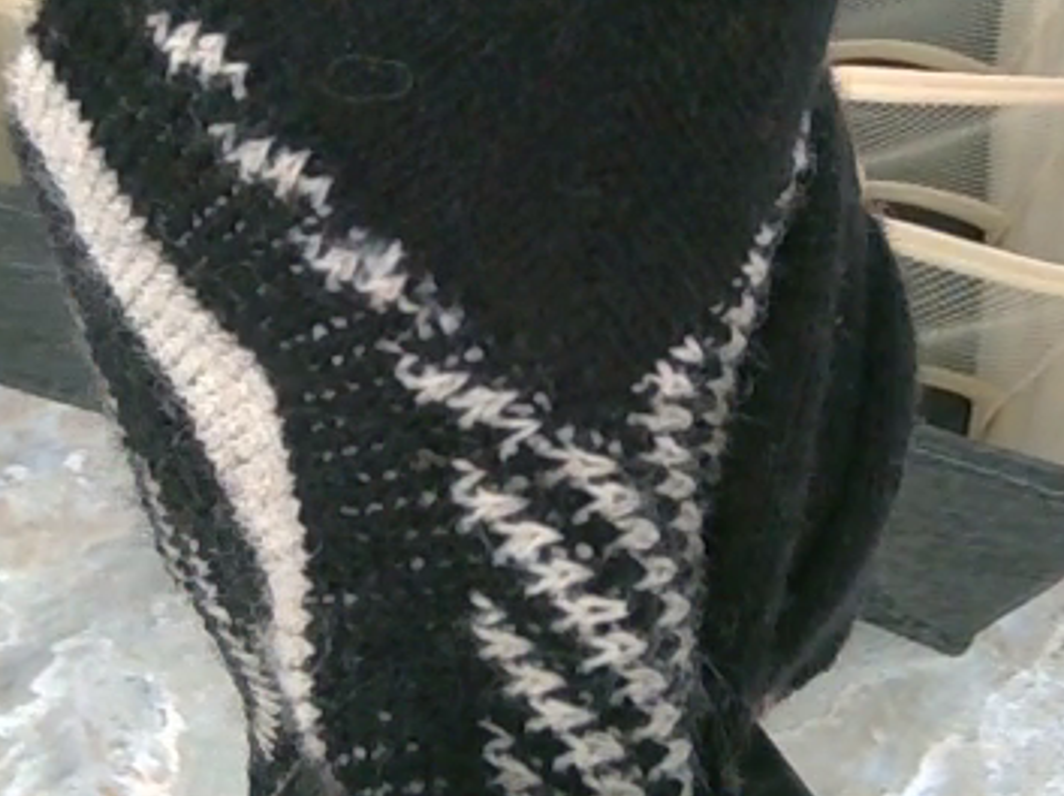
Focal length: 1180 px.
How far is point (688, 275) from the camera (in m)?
0.07
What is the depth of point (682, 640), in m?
0.07
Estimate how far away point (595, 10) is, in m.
0.06
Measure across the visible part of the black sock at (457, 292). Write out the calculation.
Physical size ~ 4.4 cm
Edge pixels: (62, 230), (753, 340)
Apparent size = sqrt((753 - 62)**2 + (340 - 230)**2) = 700 px
